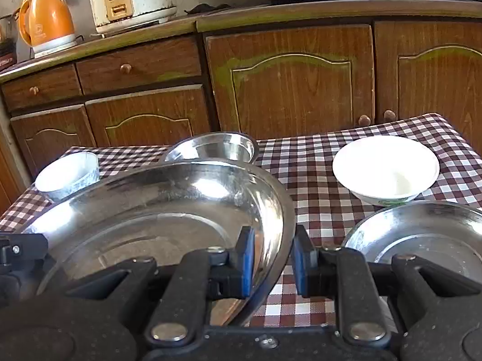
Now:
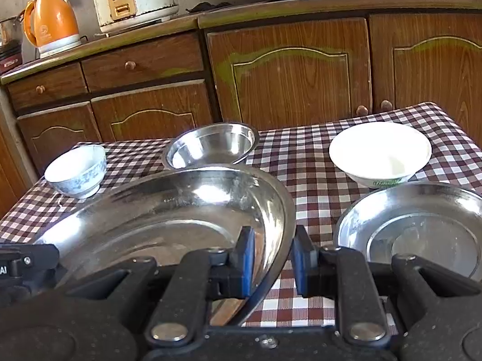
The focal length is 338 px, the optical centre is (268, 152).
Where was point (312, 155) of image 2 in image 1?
[314, 168]
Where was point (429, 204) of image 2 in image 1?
[436, 225]
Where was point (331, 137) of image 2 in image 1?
[333, 149]
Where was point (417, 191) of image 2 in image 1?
[424, 210]
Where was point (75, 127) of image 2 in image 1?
[68, 129]
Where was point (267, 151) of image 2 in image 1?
[266, 163]
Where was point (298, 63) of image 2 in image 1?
[299, 69]
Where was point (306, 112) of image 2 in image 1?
[307, 119]
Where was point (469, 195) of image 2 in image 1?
[477, 217]
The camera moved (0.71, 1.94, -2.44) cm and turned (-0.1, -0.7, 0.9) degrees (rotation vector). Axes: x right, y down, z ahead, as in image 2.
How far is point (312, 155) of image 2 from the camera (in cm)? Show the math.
Match in image 1: (314, 168)
Lens distortion: small
Corrected for the turn = (314, 168) rotated by (0.1, 0.7, -0.9) degrees = (318, 167)
Parallax in y = 167 − 155 = 12 px
Pixels from centre = 167 − 152 = 15 px
Depth = (focal length × move down − pixels from centre × move ahead) / parallax = (338 × 1.94 − 15 × (-2.44)) / 12 = (655.72 − (-36.6)) / 12 = 692.32 / 12 = 57.7 cm
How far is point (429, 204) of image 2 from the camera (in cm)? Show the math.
Match in image 1: (436, 225)
Lens distortion: too large to triangulate
Depth by eye ≈ 40.1 cm
